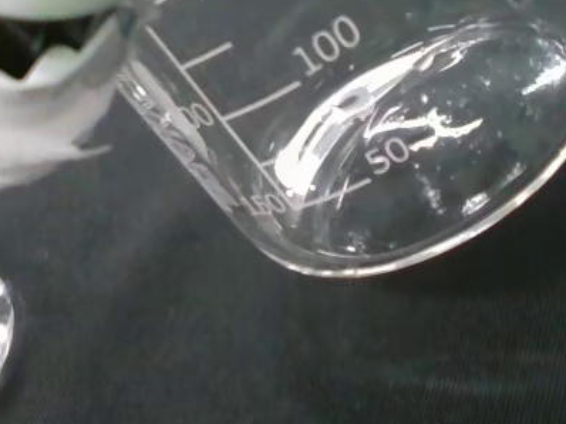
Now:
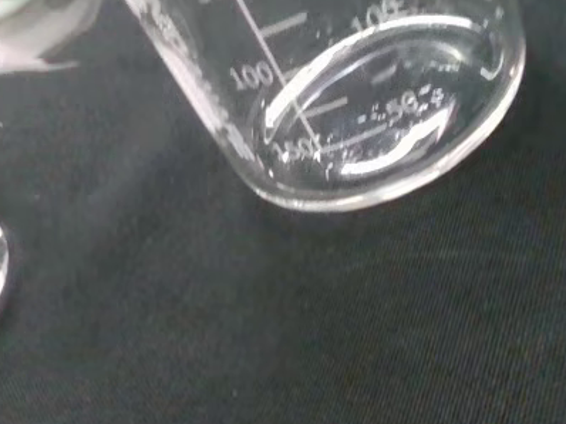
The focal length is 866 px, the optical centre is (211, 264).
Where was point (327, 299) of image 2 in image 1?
[383, 401]
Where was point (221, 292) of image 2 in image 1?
[256, 382]
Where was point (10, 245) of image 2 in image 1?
[17, 310]
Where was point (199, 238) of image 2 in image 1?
[230, 314]
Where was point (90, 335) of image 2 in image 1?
[104, 423]
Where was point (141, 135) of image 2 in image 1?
[163, 189]
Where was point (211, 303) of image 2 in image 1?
[244, 395]
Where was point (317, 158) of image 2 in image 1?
moved
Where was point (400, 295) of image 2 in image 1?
[472, 403]
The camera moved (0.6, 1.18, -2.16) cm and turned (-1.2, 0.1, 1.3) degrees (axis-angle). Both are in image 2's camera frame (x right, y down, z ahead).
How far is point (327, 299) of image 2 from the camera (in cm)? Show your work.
Match in image 1: (383, 401)
Lens distortion: small
Corrected for the turn = (383, 401) rotated by (1.2, -0.1, -1.3) degrees = (384, 379)
Disparity in y = 379 − 299 = 80 px
Pixels from centre = 379 − 264 = 115 px
Depth = (focal length × move down − pixels from centre × move ahead) / disparity = (866 × 1.18 − 115 × (-2.16)) / 80 = (1021.88 − (-248.4)) / 80 = 1270.28 / 80 = 15.9 cm
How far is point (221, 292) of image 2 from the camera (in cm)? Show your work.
Match in image 1: (256, 382)
Lens distortion: small
Corrected for the turn = (256, 382) rotated by (1.2, -0.1, -1.3) degrees = (257, 363)
Disparity in y = 363 − 292 = 71 px
Pixels from centre = 363 − 264 = 99 px
Depth = (focal length × move down − pixels from centre × move ahead) / disparity = (866 × 1.18 − 99 × (-2.16)) / 71 = (1021.88 − (-213.84)) / 71 = 1235.72 / 71 = 17.4 cm
